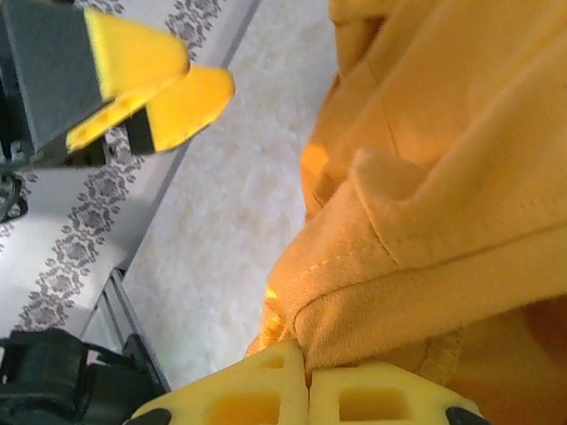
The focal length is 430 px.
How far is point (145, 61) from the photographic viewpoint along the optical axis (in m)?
0.166

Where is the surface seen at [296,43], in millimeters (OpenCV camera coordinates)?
(17, -214, 536)

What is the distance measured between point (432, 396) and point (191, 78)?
22.6cm

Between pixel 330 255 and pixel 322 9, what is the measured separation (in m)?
0.498

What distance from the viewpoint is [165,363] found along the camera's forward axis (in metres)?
0.486

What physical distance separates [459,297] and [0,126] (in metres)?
0.182

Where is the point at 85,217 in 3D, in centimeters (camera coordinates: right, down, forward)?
(-33.1, 0.8, 72.3)

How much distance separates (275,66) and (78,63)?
1.397ft

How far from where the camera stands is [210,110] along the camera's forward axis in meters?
0.251

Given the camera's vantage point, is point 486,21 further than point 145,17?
No

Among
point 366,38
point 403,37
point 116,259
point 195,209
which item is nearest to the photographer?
point 403,37

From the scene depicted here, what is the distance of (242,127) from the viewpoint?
0.567 m

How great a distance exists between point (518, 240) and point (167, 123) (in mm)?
212

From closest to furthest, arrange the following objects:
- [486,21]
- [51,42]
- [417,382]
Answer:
[417,382] → [51,42] → [486,21]

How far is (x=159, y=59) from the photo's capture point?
6.67 inches

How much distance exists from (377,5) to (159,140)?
21.2cm

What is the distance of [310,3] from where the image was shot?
0.545 meters

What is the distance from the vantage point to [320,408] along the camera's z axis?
6.5 centimetres

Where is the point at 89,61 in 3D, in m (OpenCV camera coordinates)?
(-0.072, -0.056, 0.158)

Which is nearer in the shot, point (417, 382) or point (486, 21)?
point (417, 382)

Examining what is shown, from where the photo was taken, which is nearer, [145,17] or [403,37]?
[403,37]

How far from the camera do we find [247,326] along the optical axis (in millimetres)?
392

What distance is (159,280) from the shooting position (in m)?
0.587
